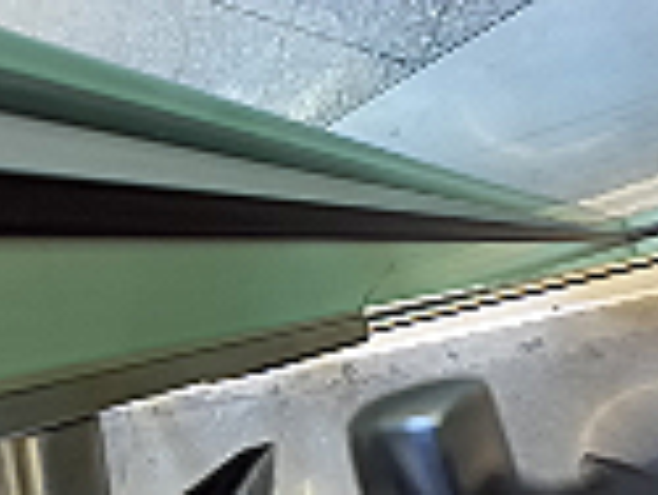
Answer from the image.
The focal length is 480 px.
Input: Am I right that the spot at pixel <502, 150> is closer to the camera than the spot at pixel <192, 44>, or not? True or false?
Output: true
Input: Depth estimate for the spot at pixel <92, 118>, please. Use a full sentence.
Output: The spot at pixel <92, 118> is at a depth of 138 mm.
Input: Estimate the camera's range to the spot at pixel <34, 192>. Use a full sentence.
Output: The spot at pixel <34, 192> is at a depth of 119 mm.
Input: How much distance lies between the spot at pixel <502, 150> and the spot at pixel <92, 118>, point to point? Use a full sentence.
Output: The 3D distance between the spot at pixel <502, 150> and the spot at pixel <92, 118> comes to 1031 mm.
